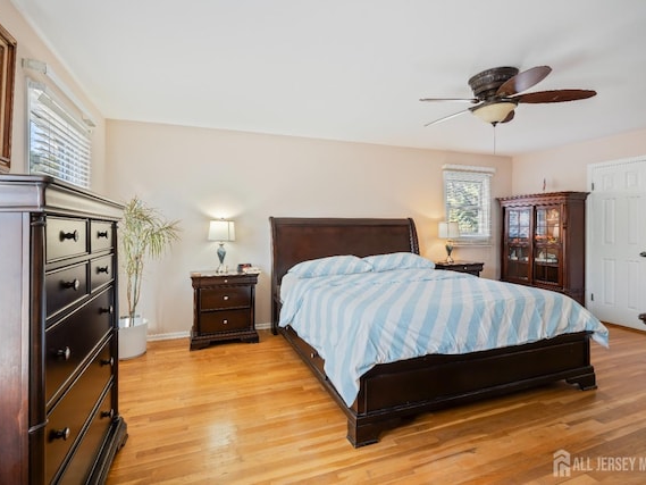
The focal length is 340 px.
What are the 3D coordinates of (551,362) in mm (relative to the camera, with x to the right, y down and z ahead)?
(1693, 896, 2575)

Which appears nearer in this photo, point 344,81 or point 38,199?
point 38,199

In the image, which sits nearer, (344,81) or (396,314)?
(396,314)

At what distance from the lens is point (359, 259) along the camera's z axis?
385 cm

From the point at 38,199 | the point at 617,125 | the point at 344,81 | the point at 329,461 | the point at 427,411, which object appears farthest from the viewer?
the point at 617,125

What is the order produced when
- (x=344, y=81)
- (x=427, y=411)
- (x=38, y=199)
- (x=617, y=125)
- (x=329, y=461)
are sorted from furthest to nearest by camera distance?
(x=617, y=125) > (x=344, y=81) > (x=427, y=411) > (x=329, y=461) > (x=38, y=199)

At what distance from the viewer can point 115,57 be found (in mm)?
2359

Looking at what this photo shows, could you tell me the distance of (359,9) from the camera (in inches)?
74.3

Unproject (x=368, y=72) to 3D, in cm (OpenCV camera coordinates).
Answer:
(35, -131, 261)

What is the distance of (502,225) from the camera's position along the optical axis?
5.50m

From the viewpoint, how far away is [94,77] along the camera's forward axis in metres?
2.65

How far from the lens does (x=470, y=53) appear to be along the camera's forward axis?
7.75 feet

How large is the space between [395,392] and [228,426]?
107 cm

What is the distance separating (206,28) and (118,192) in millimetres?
2302

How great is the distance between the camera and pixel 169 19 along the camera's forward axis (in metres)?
1.96

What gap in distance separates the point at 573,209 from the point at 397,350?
4.03 metres

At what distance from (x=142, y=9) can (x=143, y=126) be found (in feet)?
6.81

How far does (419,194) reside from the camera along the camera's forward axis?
5006 mm

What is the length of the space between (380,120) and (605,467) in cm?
329

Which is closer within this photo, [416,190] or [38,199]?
[38,199]

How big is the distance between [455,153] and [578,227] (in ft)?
6.23

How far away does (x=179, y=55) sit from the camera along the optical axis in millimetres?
2341

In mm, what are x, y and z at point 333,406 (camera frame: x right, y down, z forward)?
(69, 1162, 2397)
